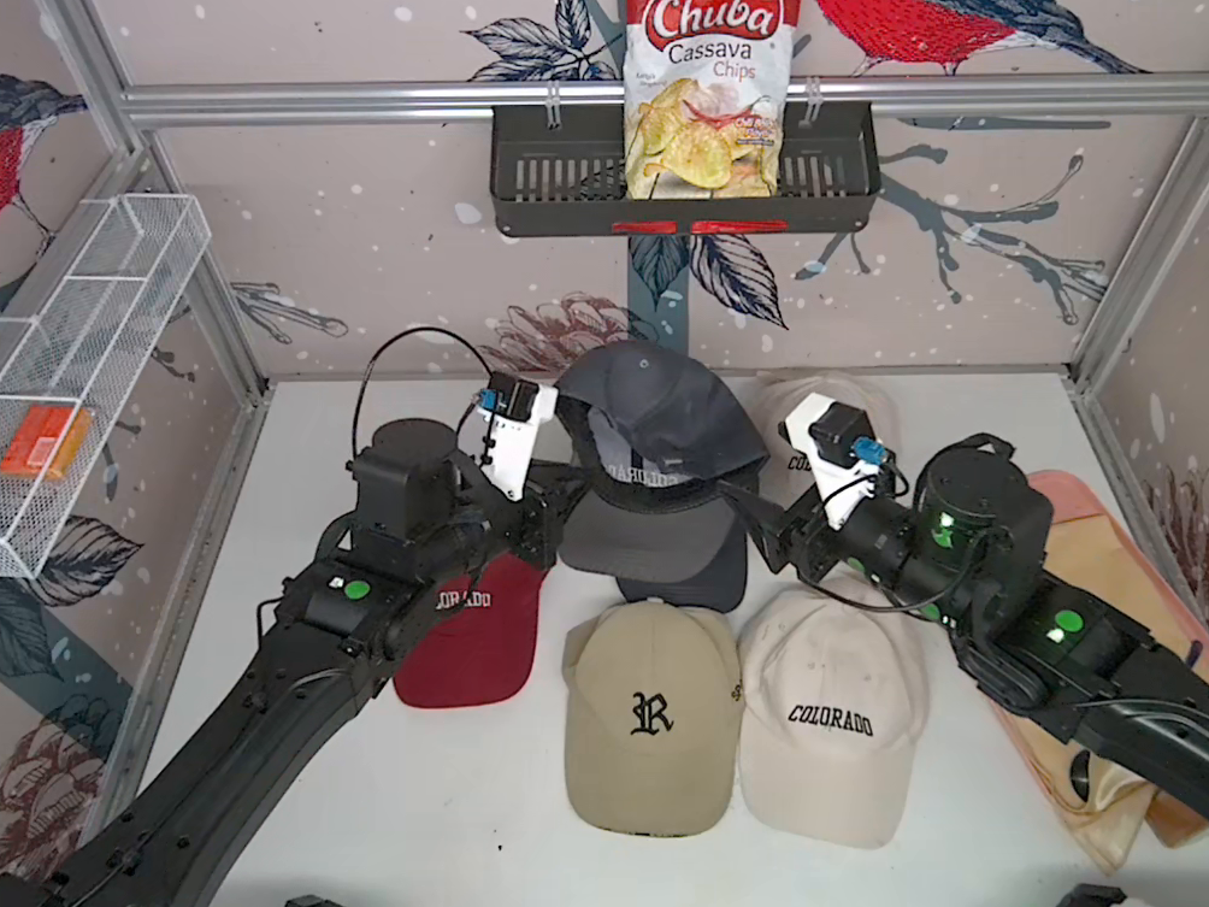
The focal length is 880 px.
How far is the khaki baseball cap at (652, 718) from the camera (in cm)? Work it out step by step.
True size ≈ 17.8 cm
Endpoints: (564, 718), (739, 718)
Size in the image = 739 - 564 = 175 px
Depth = focal length × true size / size in the image = 880 × 17.8 / 175 = 89.5 cm
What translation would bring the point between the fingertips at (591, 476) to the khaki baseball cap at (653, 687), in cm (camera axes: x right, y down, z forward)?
5.7, 21.2, 10.7
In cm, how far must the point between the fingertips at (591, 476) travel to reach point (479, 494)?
12.2
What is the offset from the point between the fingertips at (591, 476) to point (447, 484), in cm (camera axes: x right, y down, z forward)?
-9.1, 0.0, -16.6
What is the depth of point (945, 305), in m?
1.23
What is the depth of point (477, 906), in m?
0.82
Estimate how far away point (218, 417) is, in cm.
123.3
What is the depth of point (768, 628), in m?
0.91
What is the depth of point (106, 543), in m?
0.95
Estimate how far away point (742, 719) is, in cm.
90.9
